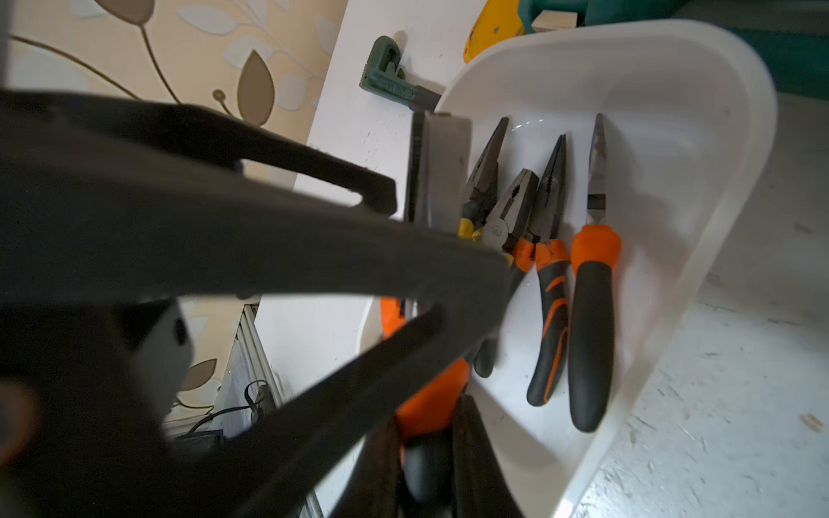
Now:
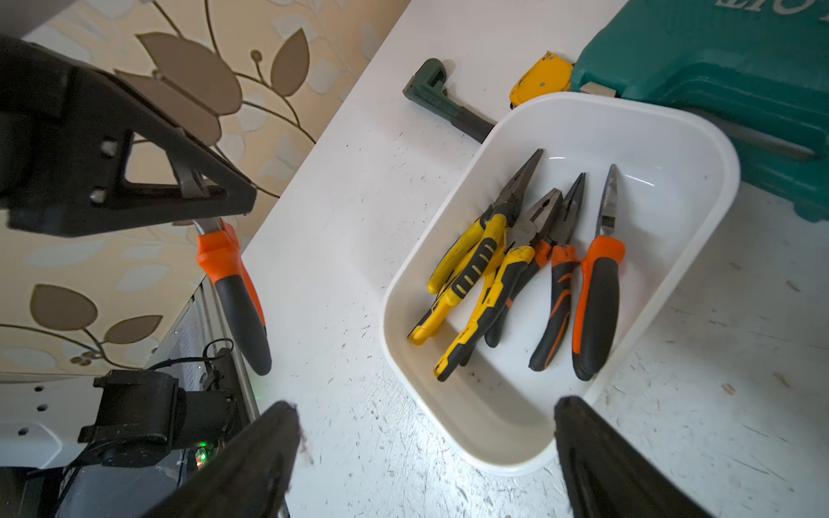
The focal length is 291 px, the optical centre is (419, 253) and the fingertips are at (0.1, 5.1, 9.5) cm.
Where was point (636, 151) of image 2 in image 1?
[622, 92]
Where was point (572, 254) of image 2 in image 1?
[559, 251]
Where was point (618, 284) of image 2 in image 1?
[613, 293]
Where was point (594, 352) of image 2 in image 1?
[589, 399]
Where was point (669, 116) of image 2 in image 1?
[657, 34]
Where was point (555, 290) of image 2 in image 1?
[545, 302]
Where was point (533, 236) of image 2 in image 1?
[506, 238]
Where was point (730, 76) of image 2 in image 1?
out of view
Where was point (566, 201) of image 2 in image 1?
[545, 180]
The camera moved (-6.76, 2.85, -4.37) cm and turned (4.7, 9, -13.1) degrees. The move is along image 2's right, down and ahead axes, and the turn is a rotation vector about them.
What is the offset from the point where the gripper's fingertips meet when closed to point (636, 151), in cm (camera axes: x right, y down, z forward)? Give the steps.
Same point in image 1: (622, 92)
Lens distortion: small
With the camera's turn undone = (622, 92) rotated by (-4.7, -9, 13.1) degrees = (579, 173)
Disparity in x = 579 - 636 = -57 px
Pixels from centre = 579 - 419 = 160 px
Depth = (focal length * move right - pixels from centre * move ahead) / disparity = (291 * (-6.76) - 160 * (-4.37)) / (-57) = (-1967.16 - (-699.2)) / (-57) = -1267.96 / (-57) = 22.2 cm
Right of the camera ~ 16.5 cm
Down from the camera ~ -7.3 cm
Offset = (right, down, depth) - fingertips = (16.5, -7.3, 22.2) - (0.1, 5.1, 9.5) = (16.4, -12.4, 12.7) cm
Would the fingertips close on that exact spot? no
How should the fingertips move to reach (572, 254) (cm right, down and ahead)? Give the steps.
Same point in image 1: (559, 251)
Lens distortion: small
With the camera's turn undone = (559, 251) rotated by (-4.7, -9, 13.1) degrees = (502, 299)
Disparity in x = 502 - 572 = -70 px
Pixels from centre = 502 - 419 = 83 px
Depth = (focal length * move right - pixels from centre * move ahead) / disparity = (291 * (-6.76) - 83 * (-4.37)) / (-70) = (-1967.16 - (-362.71)) / (-70) = -1604.45 / (-70) = 22.9 cm
Right of the camera = (x - centre x) * depth / focal length = (572 - 419) * 22.9 / 291 = 12.0 cm
Down from the camera = (y - centre y) * depth / focal length = (254 - 253) * 22.9 / 291 = 0.1 cm
Offset = (right, down, depth) - fingertips = (12.0, 0.1, 22.9) - (0.1, 5.1, 9.5) = (11.9, -5.0, 13.4) cm
Would the fingertips close on that exact spot? no
